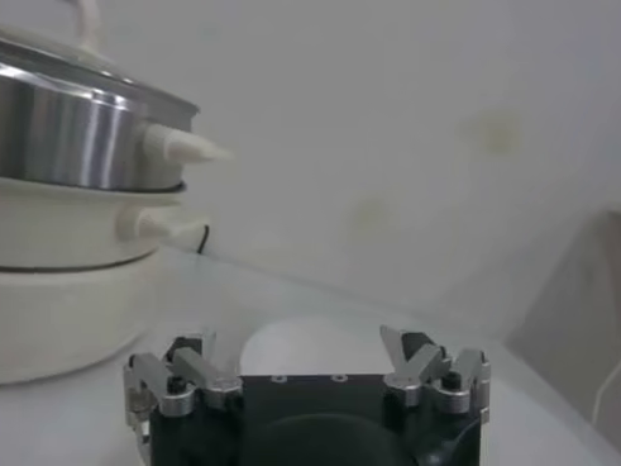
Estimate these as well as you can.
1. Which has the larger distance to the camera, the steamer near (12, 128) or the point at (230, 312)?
The point at (230, 312) sits farther back.
